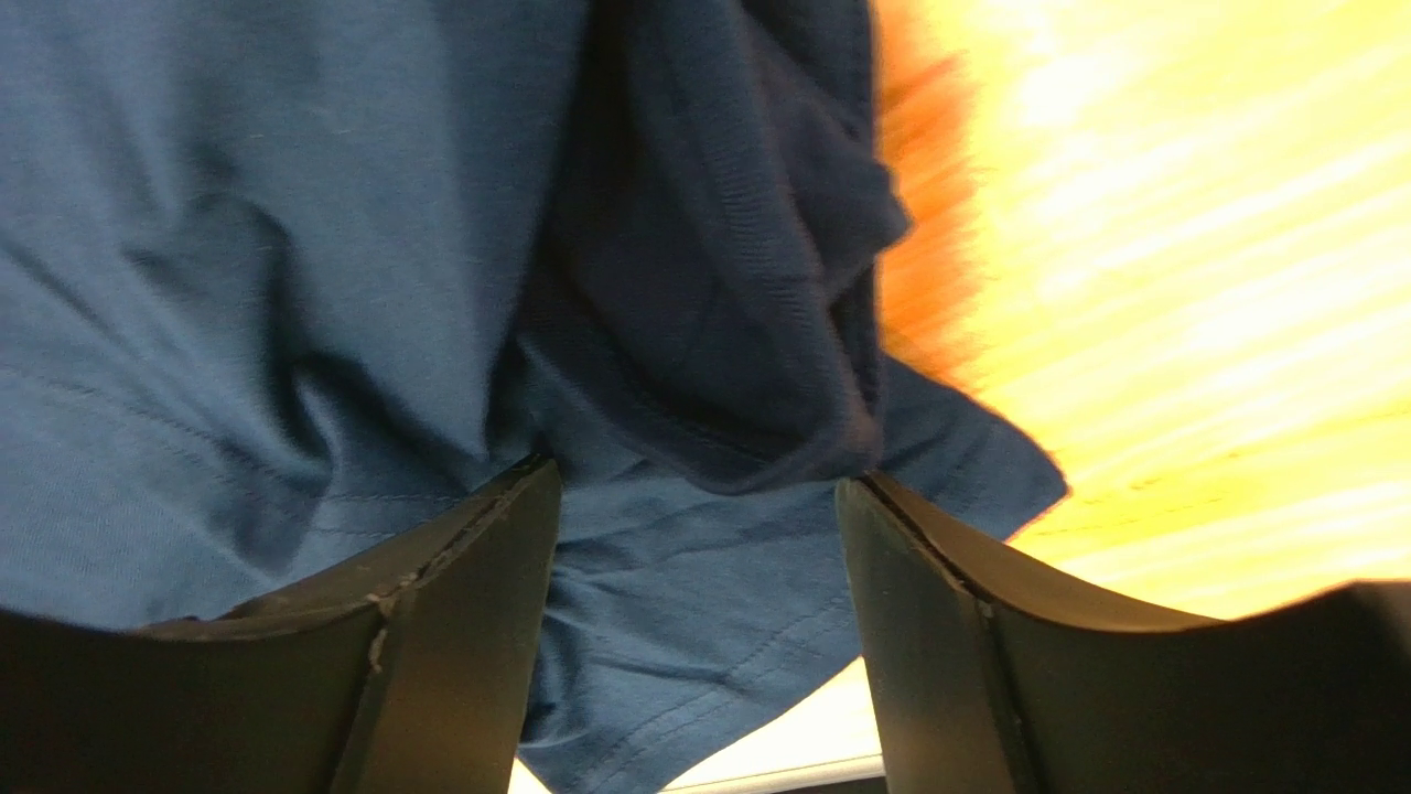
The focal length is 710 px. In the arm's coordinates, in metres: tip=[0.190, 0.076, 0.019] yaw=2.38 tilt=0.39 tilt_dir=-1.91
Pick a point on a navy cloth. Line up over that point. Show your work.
Navy cloth: pixel (428, 235)
Going straight down, the gripper lands at: (694, 473)
Gap right in the image: about -0.045 m
Gap up in the image: about 0.053 m
Image right, in the arm's axes = (cos(yaw), sin(yaw)) = (cos(2.38), sin(2.38)) = (-0.724, 0.690)
Image up, in the arm's axes = (-sin(yaw), cos(yaw)) = (-0.690, -0.724)
Move = gap right * image right + gap up * image up = -0.045 * (-0.724, 0.690) + 0.053 * (-0.690, -0.724) = (-0.004, -0.069) m
Goal = tip + move = (0.190, 0.076) + (-0.004, -0.069) = (0.186, 0.007) m
Length of the move = sqrt((-0.004)^2 + (-0.069)^2) = 0.069 m
Already lined up (within 0.02 m)? 0.069 >= 0.02, so no
